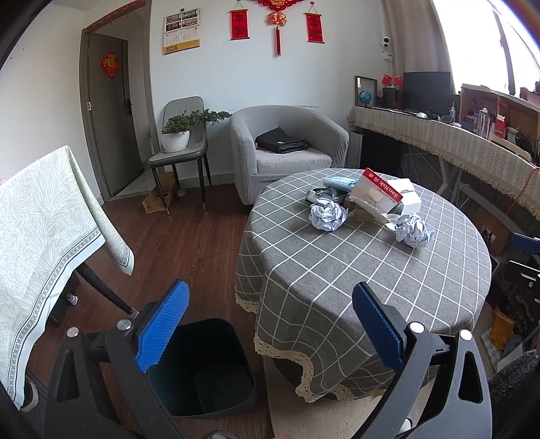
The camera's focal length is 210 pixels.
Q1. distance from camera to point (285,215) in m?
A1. 0.35 m

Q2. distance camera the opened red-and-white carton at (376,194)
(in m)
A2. 0.30 m

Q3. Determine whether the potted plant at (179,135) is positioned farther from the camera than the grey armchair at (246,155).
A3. yes

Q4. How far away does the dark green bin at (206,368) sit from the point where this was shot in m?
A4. 0.54 m

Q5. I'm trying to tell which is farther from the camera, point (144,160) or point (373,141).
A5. point (144,160)

